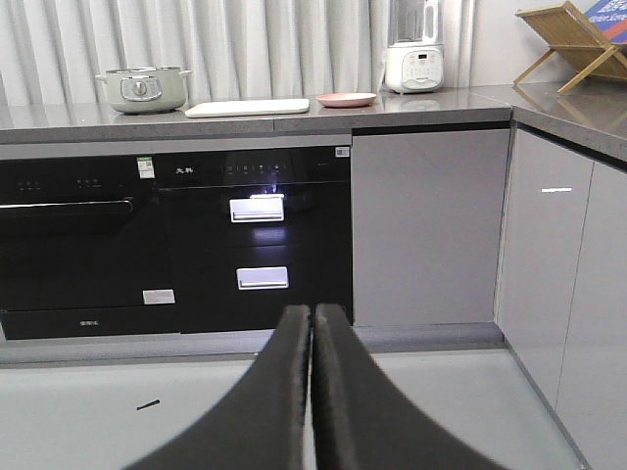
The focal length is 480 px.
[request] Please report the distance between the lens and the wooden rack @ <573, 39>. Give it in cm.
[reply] It's about 161.5 centimetres away.
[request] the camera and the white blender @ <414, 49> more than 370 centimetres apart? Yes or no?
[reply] no
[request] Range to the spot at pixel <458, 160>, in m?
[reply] Roughly 1.456 metres.
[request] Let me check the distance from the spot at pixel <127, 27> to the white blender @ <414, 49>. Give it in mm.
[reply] My estimate is 1112 millimetres.
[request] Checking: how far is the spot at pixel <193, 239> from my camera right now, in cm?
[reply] Close to 154.9 centimetres.
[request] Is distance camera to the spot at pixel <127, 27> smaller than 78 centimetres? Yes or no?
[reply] no
